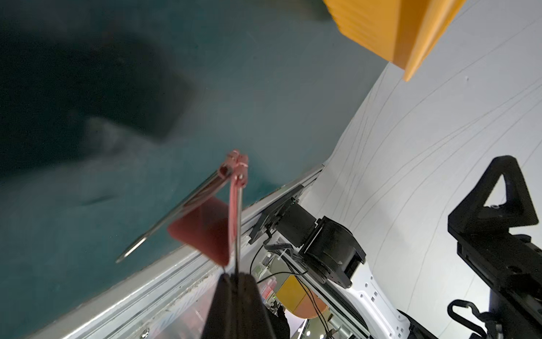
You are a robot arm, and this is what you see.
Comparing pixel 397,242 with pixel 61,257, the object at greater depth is pixel 397,242.
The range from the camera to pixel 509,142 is 23.1 in.
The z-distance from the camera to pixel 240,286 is 3.3 in.
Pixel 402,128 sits 25.3 in from the camera.
